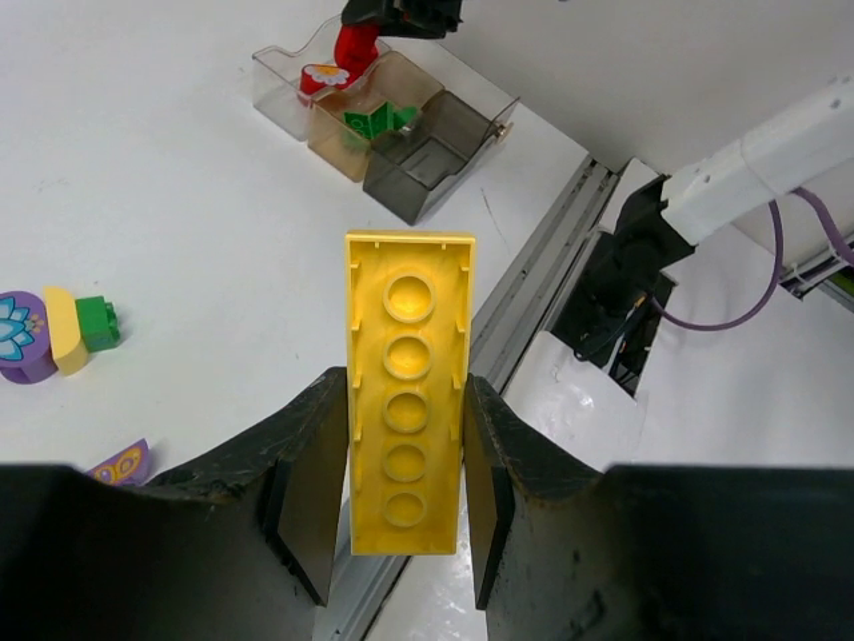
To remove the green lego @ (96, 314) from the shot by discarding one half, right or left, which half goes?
left
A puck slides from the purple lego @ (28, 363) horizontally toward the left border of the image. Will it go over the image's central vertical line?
no
